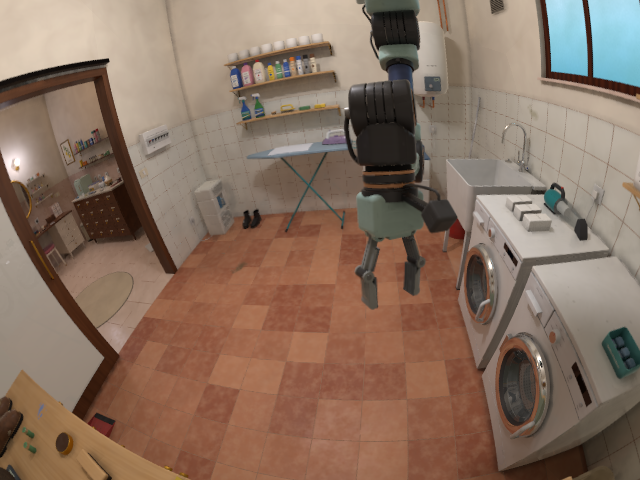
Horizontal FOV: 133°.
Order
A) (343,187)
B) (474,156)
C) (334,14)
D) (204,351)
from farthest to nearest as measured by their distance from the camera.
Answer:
(343,187), (474,156), (334,14), (204,351)

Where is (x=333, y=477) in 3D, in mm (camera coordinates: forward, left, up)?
(988, -66, -1155)

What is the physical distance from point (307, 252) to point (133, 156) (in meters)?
1.94

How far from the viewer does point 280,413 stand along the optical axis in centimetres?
133.7

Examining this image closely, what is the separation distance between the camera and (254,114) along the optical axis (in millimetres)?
2820

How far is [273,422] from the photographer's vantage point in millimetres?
1290

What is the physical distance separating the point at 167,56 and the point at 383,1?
3.10 meters

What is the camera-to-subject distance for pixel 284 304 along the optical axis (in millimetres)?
2102

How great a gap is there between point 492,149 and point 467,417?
7.291 feet

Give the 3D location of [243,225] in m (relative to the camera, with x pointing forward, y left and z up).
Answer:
(3.273, 0.934, 0.177)

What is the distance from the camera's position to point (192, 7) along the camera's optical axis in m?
2.12

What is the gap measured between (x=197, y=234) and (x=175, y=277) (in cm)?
70.2

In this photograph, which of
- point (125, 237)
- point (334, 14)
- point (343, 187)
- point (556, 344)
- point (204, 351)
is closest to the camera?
point (556, 344)

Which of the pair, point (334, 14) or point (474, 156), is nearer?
point (334, 14)

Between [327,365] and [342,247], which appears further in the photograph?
[342,247]

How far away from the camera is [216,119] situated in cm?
289.1

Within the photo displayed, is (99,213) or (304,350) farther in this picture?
(99,213)

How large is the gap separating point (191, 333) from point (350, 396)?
1.32 metres

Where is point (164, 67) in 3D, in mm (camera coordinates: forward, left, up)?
(2336, 1757, 1949)

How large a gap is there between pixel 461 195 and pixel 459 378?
3.799 ft

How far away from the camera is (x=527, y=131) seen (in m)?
1.47

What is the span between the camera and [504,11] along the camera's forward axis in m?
1.23

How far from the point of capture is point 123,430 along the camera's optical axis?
1.19 meters
